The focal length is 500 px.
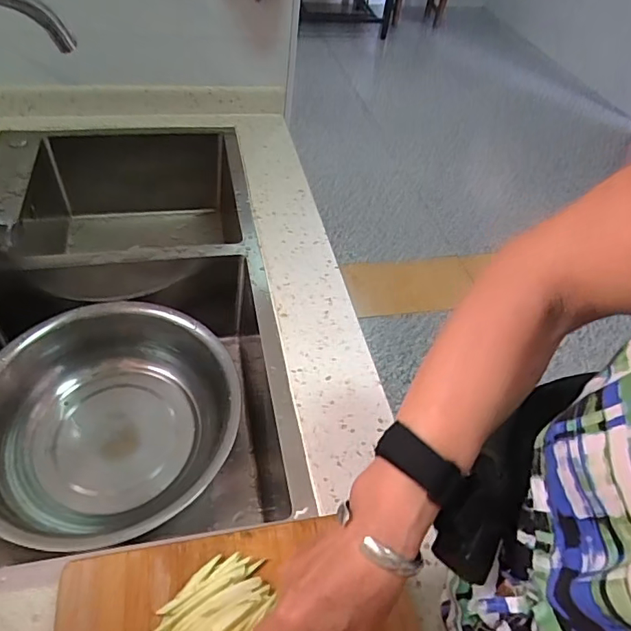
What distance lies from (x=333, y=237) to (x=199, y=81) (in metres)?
0.828

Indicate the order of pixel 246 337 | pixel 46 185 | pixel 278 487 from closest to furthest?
1. pixel 278 487
2. pixel 246 337
3. pixel 46 185

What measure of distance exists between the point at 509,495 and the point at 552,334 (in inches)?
4.83

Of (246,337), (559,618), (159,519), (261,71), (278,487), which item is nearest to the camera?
(559,618)

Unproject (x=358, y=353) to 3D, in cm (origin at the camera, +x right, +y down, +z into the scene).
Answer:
(5.2, 4.6, 63.1)

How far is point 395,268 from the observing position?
74.48 inches

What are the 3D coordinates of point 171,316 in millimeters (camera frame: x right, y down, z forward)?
(-225, 1, 762)

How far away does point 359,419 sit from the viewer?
1.877 ft

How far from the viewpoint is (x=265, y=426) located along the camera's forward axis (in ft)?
2.574

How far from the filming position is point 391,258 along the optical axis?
190.0 centimetres

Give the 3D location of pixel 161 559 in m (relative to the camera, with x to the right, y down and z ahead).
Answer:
(-0.134, 0.210, 0.438)

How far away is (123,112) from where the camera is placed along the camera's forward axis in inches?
38.35

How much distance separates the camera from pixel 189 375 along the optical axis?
0.756 metres

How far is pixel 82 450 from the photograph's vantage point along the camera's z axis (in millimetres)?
698

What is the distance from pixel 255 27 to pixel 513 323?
0.853m

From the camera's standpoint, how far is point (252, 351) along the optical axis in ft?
2.817

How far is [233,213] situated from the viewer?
102.3 cm

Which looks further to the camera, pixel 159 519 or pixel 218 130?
pixel 218 130

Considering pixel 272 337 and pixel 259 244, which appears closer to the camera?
pixel 272 337

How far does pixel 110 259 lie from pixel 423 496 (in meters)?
0.560

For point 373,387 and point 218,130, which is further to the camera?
point 218,130

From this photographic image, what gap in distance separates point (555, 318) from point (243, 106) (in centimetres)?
84.3

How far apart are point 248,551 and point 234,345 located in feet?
1.446
